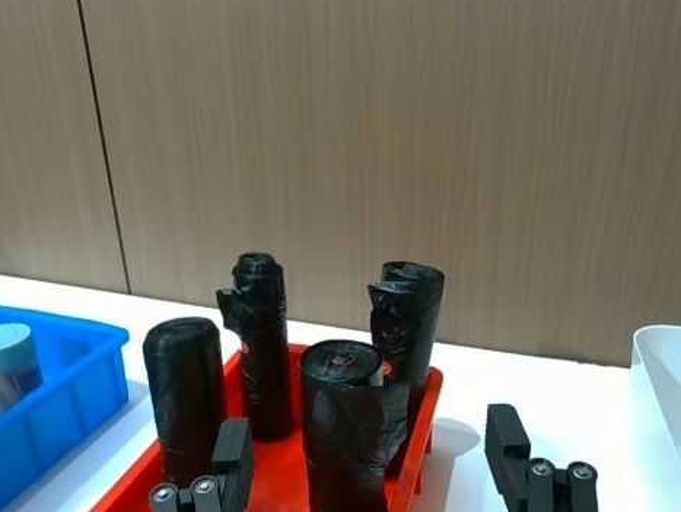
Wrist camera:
Need depth of the spot at (341,483) from the camera. (Unit: inches) Roughly is fine. Return JSON.
Answer:
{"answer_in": 13}
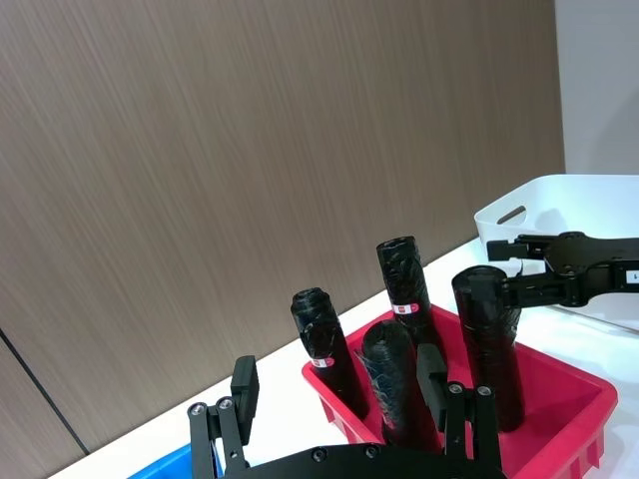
Need depth of the spot at (401,117) from the camera. (Unit: inches) Roughly is fine. Return JSON.
Answer:
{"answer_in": 25}
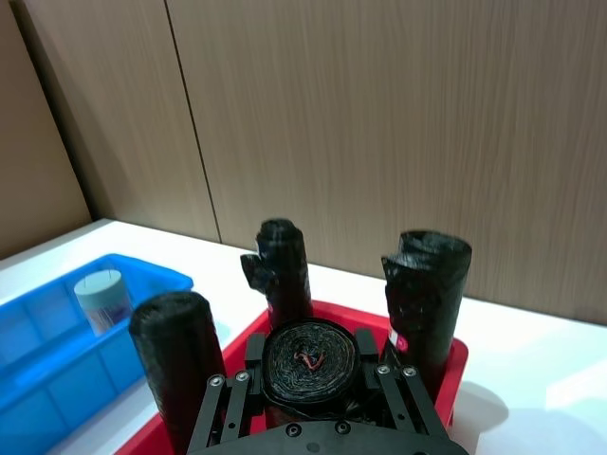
Need depth of the spot at (295,176) from the camera. (Unit: inches) Roughly is fine. Return JSON.
Answer:
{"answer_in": 21}
